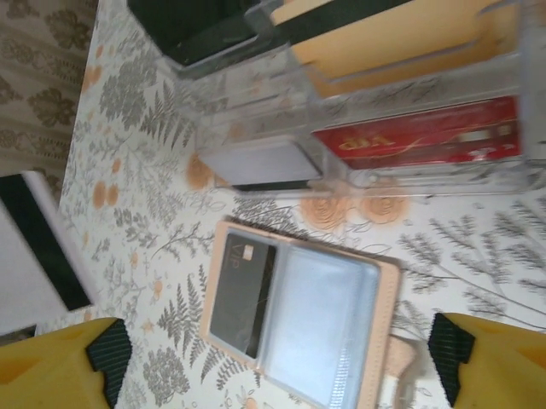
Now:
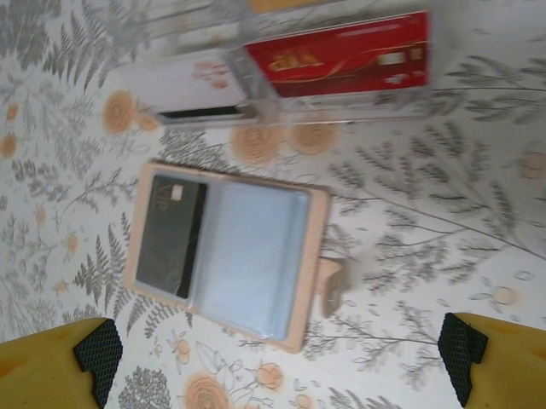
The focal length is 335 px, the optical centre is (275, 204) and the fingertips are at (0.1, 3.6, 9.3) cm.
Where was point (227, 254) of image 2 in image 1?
[294, 320]
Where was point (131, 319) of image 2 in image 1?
[205, 368]
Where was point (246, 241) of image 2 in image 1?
[313, 309]
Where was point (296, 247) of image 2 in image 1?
[364, 321]
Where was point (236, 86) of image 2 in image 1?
[305, 164]
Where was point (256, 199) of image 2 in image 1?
[323, 267]
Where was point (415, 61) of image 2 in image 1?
[504, 136]
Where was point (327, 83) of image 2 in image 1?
[401, 157]
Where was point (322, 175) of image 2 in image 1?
[392, 247]
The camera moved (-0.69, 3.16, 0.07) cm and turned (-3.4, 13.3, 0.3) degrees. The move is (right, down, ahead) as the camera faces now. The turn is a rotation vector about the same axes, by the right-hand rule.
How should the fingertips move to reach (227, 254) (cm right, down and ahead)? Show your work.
In image 1: (294, 320)
Lens distortion: small
Corrected for the turn = (294, 320) rotated by (3.4, -13.3, -0.3) degrees = (217, 300)
Shift in y = 300 - 254 = 46 px
Pixels from centre = 300 - 204 = 96 px
Depth = (focal length · move down - pixels from centre · move ahead) / shift = (335 · 3.16 - 96 · 0.07) / 46 = (1058.6 - 6.72) / 46 = 1051.88 / 46 = 22.9 cm
Right of the camera = (x - centre x) · depth / focal length = (227 - 275) · 22.9 / 335 = -3.3 cm
Down from the camera = (y - centre y) · depth / focal length = (254 - 204) · 22.9 / 335 = 3.4 cm
Offset = (right, down, depth) - fingertips = (-3.3, 3.4, 22.9) - (0.1, 3.6, 9.3) = (-3.4, -0.2, 13.6) cm
Between the fingers? no
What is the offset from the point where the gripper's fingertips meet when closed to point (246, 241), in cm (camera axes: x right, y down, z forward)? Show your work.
In image 1: (313, 309)
Lens distortion: small
Corrected for the turn = (313, 309) rotated by (3.4, -13.3, -0.3) degrees = (235, 288)
Shift in y = 288 - 241 = 47 px
Pixels from centre = 288 - 204 = 84 px
Depth = (focal length · move down - pixels from centre · move ahead) / shift = (335 · 3.16 - 84 · 0.07) / 47 = (1058.6 - 5.88) / 47 = 1052.72 / 47 = 22.4 cm
Right of the camera = (x - centre x) · depth / focal length = (246 - 275) · 22.4 / 335 = -1.9 cm
Down from the camera = (y - centre y) · depth / focal length = (241 - 204) · 22.4 / 335 = 2.5 cm
Offset = (right, down, depth) - fingertips = (-1.9, 2.5, 22.4) - (0.1, 3.6, 9.3) = (-2.0, -1.1, 13.1) cm
Between the fingers? no
